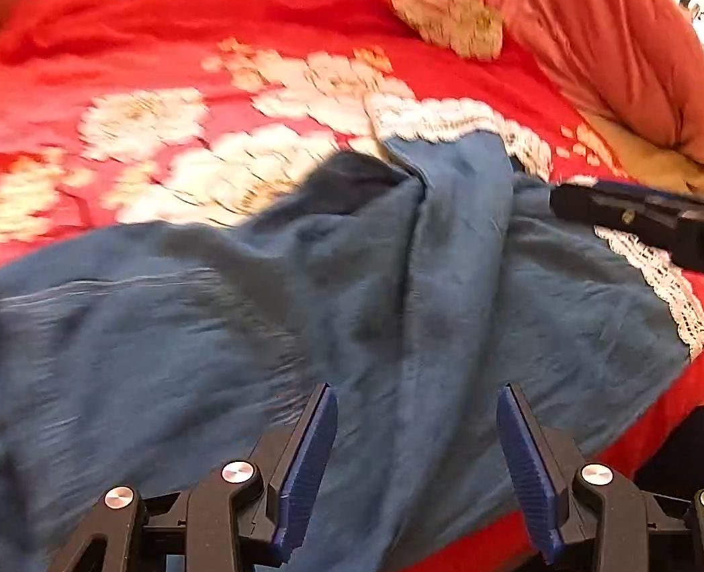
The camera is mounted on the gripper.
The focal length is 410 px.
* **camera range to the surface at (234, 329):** 6.7 in
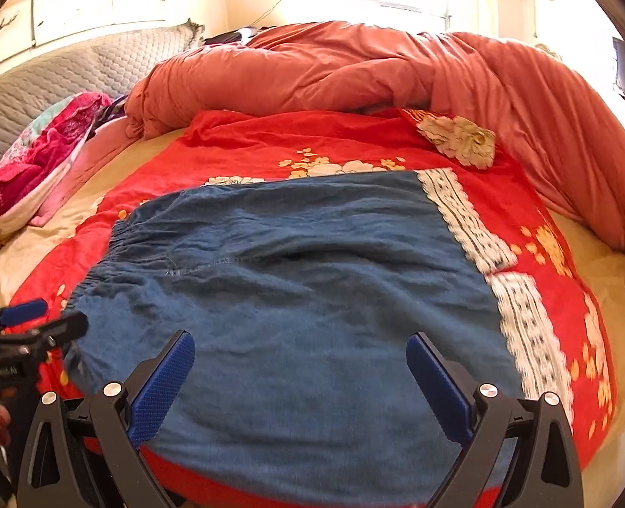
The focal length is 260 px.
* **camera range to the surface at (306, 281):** 8.8 in
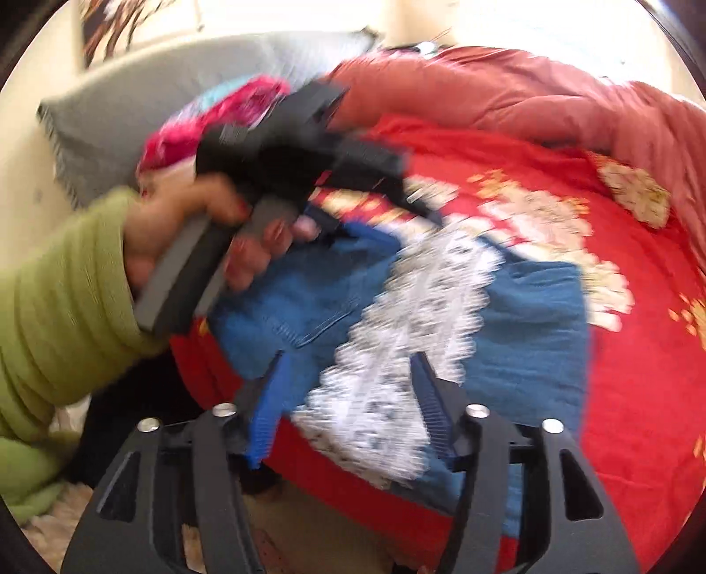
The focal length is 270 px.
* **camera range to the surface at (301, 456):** 6.3 in
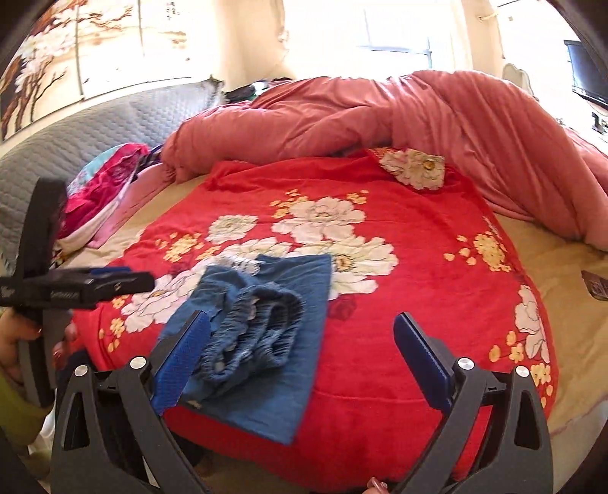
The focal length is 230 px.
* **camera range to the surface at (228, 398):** 7.1 in
